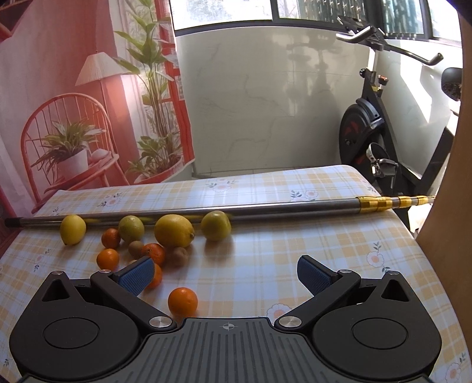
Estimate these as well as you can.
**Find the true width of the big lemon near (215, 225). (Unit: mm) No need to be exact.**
44 mm

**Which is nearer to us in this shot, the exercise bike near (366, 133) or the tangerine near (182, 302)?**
the tangerine

